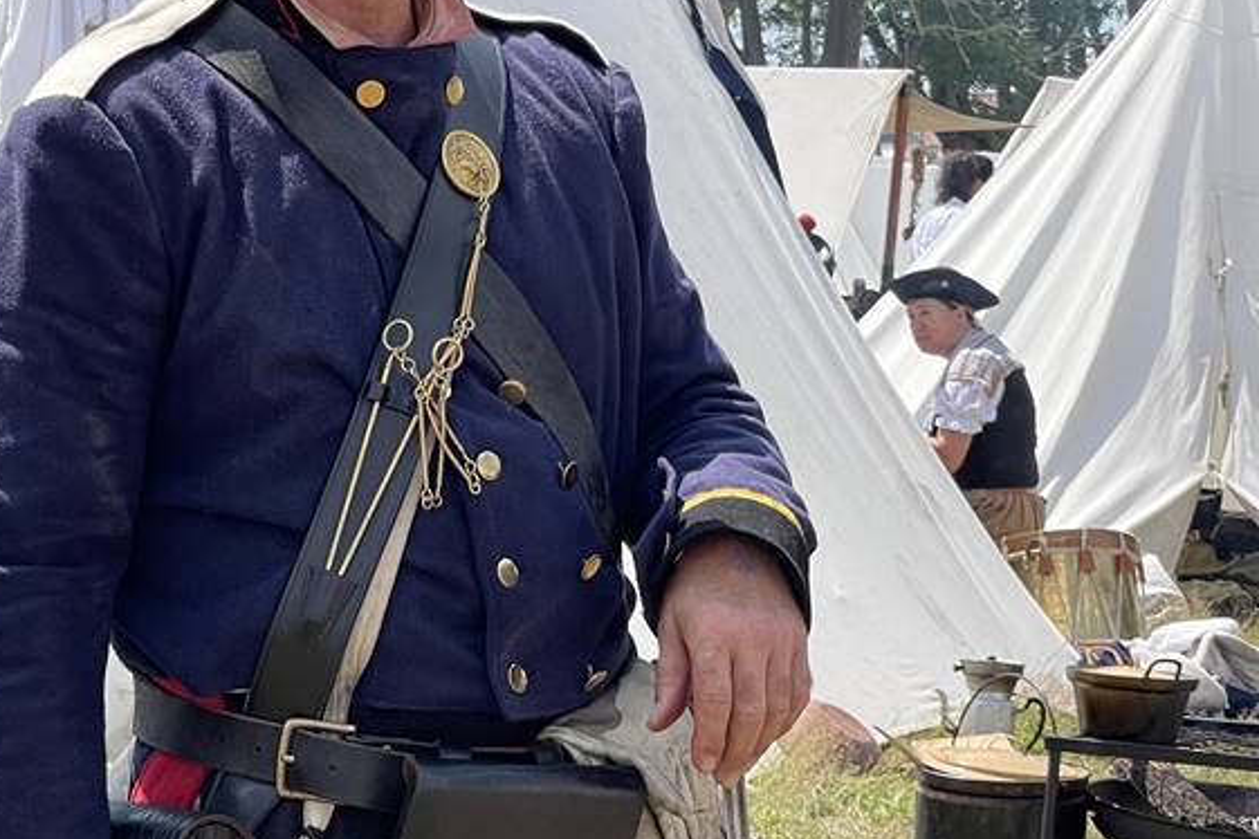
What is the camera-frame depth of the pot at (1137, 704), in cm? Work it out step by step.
Edge pixels: (1073, 696), (1188, 699)
Actual size across the view ~ 22.7 cm
Apparent size = sqrt((1188 - 1073)**2 + (699 - 696)**2) = 115 px
Focal length ~ 4250 px
Distance from the camera = focal length * actual size / apparent size = 4250 * 22.7 / 115 = 838.9 cm
